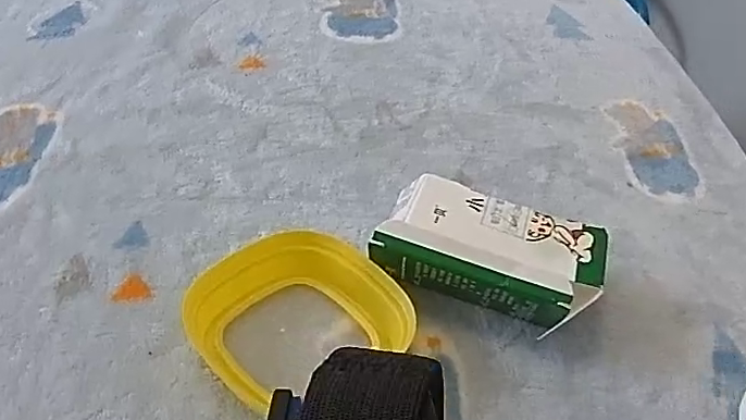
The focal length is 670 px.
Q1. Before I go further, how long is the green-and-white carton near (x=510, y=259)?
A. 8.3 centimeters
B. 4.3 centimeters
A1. A.

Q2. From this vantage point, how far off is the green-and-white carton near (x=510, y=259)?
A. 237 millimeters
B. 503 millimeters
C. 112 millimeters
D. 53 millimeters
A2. A.

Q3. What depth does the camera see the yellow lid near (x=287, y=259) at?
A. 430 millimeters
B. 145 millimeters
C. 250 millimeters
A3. C.

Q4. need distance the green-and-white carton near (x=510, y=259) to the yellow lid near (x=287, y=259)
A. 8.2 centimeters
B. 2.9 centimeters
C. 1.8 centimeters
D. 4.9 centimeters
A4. A.

